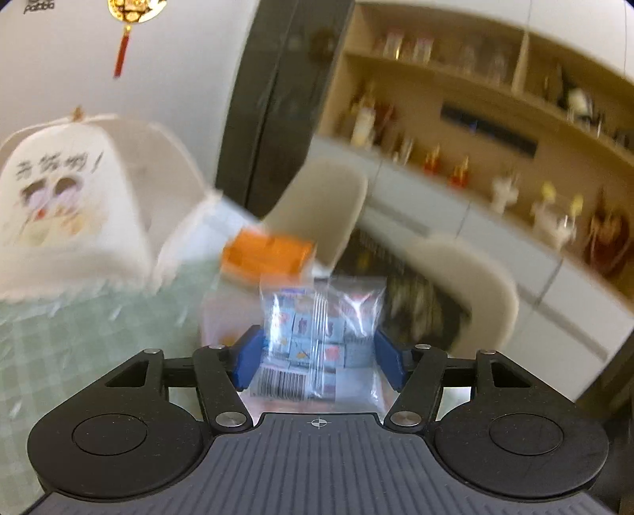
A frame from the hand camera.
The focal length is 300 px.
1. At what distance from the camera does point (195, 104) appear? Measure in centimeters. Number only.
164.3
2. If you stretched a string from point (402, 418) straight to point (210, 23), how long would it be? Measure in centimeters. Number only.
214.8
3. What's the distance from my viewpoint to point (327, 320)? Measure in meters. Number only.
0.148
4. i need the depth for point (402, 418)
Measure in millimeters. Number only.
61
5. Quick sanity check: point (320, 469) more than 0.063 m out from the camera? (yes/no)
no
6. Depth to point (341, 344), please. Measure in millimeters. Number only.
142
